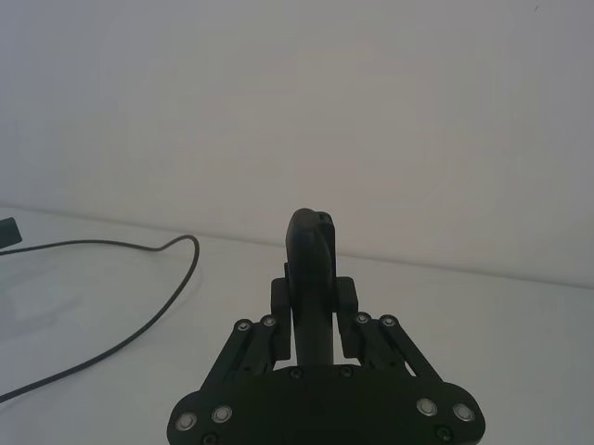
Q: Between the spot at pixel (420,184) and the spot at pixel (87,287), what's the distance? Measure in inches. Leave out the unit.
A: 16.3
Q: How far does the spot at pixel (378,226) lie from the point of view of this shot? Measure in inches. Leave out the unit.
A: 19.2
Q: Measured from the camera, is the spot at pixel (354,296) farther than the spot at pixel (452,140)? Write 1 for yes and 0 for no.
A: 0
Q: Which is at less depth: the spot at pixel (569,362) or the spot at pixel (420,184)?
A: spot at pixel (569,362)
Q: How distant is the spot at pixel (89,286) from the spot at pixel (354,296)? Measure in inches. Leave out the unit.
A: 14.8
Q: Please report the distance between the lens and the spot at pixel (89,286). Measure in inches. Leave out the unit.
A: 16.6
